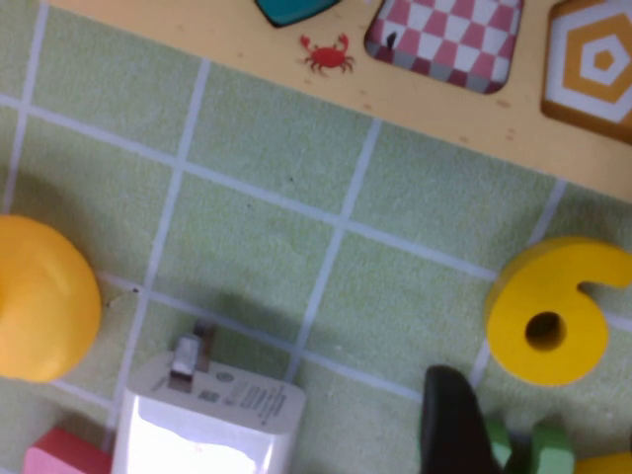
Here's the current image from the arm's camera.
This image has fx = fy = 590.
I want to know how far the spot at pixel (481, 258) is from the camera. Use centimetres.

About 15.7 cm.

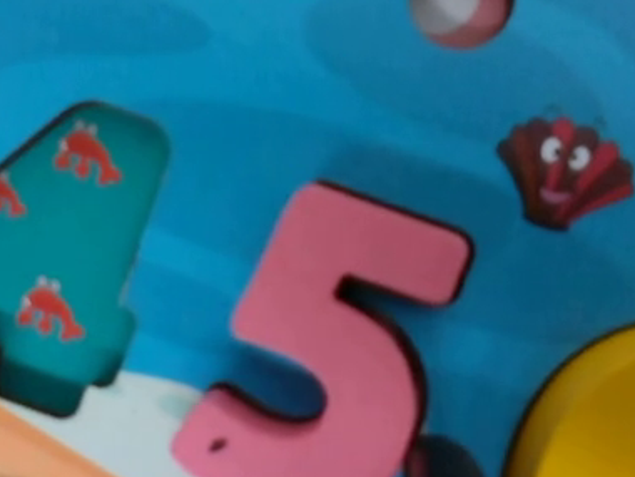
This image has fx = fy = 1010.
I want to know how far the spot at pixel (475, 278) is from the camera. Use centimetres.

About 13.1 cm.

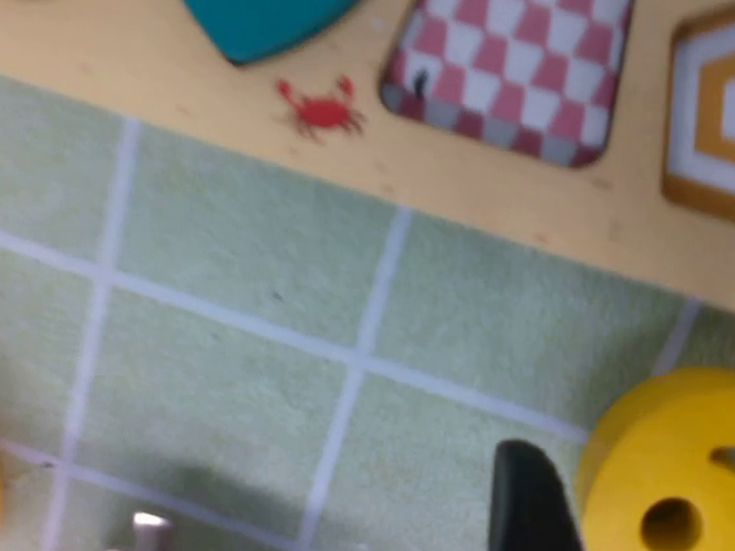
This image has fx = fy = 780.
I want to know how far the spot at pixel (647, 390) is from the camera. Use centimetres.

About 13.1 cm.

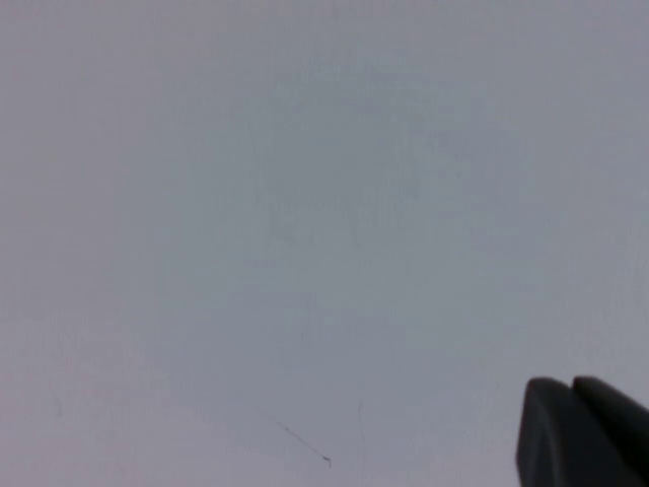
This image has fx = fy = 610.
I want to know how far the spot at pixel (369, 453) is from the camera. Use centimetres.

About 31.8 cm.

